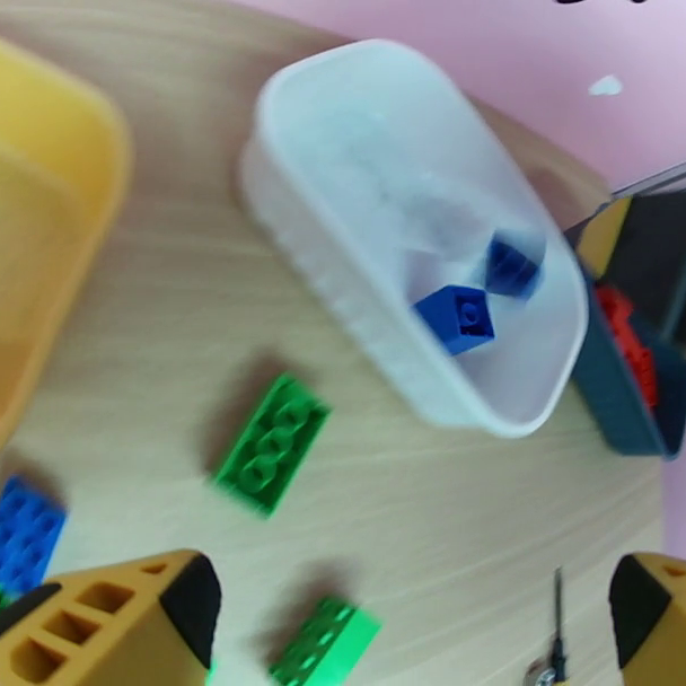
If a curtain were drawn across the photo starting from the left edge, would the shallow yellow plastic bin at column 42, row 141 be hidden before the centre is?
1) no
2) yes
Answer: 2)
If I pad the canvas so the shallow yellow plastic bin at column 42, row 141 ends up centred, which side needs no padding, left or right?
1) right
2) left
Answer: 1)
